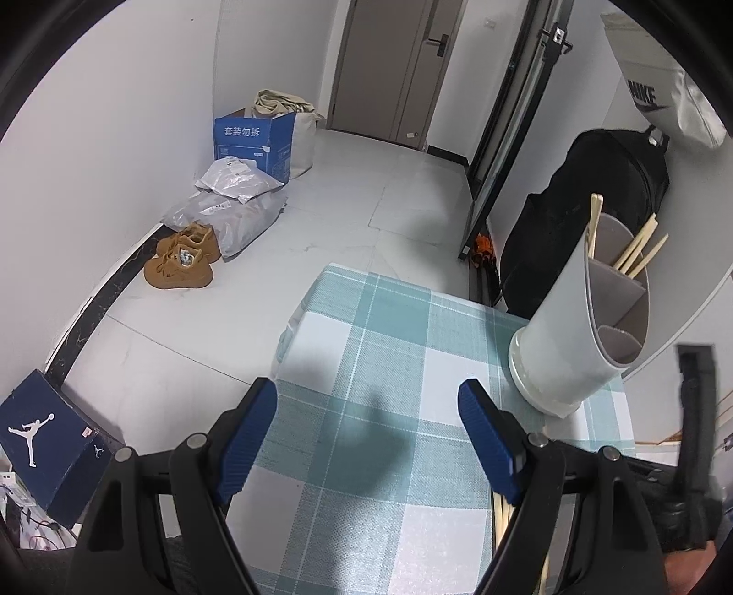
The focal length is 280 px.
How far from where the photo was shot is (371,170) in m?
1.525

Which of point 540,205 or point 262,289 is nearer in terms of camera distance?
point 540,205

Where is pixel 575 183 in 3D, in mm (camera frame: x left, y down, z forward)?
(-374, -229, 361)

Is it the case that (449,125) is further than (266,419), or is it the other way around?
(449,125)

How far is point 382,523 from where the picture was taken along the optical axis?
154mm

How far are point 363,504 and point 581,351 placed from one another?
7.81 inches

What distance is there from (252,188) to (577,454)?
3.540 ft

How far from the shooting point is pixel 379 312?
0.277m

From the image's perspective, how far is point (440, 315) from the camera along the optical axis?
29.0cm

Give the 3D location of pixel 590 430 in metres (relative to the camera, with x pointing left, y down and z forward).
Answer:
(-0.256, 0.136, 0.224)

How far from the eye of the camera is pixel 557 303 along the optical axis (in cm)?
19.8

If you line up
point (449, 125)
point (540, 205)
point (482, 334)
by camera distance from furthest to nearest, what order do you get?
point (449, 125)
point (540, 205)
point (482, 334)

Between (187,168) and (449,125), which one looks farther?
(449,125)

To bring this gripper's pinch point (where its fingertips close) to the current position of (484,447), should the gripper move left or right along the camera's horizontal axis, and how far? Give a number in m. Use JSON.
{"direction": "right", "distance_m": 0.040}

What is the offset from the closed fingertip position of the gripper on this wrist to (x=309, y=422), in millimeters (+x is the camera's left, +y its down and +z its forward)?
(42, 47, 63)

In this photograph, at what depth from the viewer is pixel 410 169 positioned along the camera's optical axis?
1.675 metres

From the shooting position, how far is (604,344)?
169mm

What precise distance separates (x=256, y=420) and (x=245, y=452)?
0.048 ft

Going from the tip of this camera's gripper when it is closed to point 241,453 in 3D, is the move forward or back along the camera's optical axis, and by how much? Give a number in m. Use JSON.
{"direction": "back", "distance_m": 0.057}

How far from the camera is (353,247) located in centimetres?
100.9

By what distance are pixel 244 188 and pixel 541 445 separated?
1.070 m

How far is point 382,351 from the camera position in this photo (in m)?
0.248

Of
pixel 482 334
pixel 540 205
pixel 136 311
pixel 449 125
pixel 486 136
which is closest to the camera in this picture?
pixel 482 334

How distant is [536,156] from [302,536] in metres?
1.186

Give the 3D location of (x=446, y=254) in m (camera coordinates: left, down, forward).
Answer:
(-0.327, -0.232, 1.098)

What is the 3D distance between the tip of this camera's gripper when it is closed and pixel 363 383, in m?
0.097

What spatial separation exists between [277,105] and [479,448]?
1434mm
